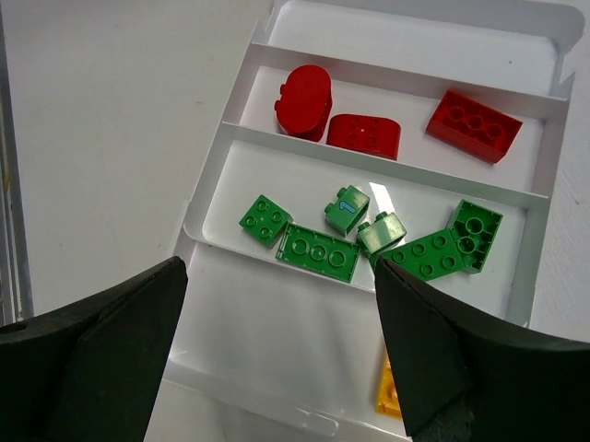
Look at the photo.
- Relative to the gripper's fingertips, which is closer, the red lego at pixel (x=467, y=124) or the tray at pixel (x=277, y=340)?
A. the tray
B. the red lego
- A
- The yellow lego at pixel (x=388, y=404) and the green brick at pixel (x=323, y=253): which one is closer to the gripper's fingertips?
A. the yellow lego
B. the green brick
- B
